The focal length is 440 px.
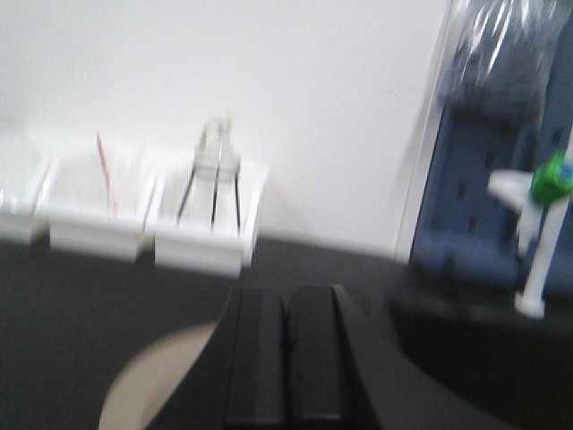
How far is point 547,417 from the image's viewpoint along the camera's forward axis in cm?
59.1

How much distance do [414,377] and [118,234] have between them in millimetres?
641

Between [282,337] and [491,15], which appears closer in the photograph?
[282,337]

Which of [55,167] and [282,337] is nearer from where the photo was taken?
[282,337]

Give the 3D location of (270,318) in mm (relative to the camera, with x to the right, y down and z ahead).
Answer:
(-3, 25, 95)

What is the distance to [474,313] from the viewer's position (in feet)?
2.228

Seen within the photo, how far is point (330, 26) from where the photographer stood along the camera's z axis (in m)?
0.778

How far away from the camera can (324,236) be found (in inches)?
34.48

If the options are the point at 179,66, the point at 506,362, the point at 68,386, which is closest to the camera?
the point at 68,386

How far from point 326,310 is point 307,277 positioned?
611mm

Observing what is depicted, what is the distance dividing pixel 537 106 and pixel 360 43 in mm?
307

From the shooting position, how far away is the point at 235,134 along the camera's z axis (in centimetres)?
83.5

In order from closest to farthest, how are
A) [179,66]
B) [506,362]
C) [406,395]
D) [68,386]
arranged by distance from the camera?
1. [406,395]
2. [68,386]
3. [506,362]
4. [179,66]

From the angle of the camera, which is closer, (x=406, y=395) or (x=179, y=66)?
(x=406, y=395)

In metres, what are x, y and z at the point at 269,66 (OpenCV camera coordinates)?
(-0.030, -0.242, 0.801)

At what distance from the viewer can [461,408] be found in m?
0.067

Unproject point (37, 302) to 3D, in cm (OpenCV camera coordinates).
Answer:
(-28.6, 11.7, 51.5)

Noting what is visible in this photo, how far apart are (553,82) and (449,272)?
0.356 m

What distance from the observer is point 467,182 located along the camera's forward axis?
0.807m

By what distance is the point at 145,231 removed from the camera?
2.112 feet

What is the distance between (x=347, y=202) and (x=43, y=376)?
587mm

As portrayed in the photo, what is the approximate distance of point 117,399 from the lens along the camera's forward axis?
1.068 ft

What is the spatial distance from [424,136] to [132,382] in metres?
0.650
